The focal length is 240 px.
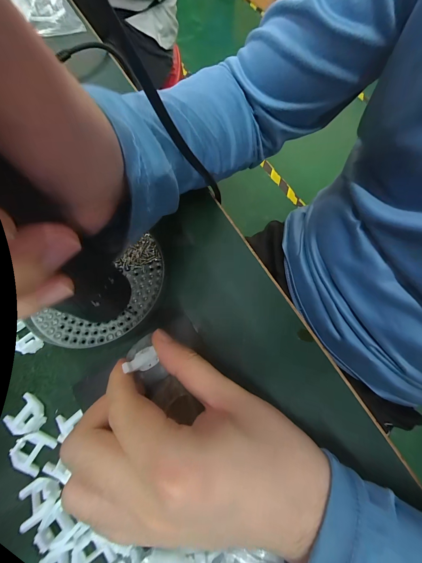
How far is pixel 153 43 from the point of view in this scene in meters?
0.631

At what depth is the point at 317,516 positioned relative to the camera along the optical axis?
10.6 cm

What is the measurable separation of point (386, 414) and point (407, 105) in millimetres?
361

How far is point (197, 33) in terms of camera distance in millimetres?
1708

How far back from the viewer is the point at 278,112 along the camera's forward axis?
0.740ft

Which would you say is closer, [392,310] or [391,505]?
[391,505]

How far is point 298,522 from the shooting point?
4.10 inches

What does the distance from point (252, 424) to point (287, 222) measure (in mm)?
341

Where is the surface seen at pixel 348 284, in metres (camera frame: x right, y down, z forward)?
(0.154, 0.003, 0.268)

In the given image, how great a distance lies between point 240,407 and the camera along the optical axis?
0.408 feet

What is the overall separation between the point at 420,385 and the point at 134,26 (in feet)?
3.043

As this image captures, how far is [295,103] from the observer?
216mm

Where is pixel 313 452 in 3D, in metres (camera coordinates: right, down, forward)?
(0.051, 0.086, 0.120)

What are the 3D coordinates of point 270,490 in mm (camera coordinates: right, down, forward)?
(26, 90, 103)

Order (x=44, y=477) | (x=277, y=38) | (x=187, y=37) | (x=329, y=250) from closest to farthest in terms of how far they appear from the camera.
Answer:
1. (x=44, y=477)
2. (x=277, y=38)
3. (x=329, y=250)
4. (x=187, y=37)

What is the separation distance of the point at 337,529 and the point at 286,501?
0.095 feet

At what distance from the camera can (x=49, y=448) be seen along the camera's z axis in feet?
0.532

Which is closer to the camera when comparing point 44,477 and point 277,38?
point 44,477

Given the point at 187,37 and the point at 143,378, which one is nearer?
the point at 143,378

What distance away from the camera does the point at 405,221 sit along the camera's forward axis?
20.1cm

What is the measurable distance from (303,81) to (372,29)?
0.052 metres

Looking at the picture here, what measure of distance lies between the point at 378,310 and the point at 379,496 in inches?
7.09

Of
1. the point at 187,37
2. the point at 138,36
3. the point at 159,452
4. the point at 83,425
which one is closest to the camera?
the point at 159,452
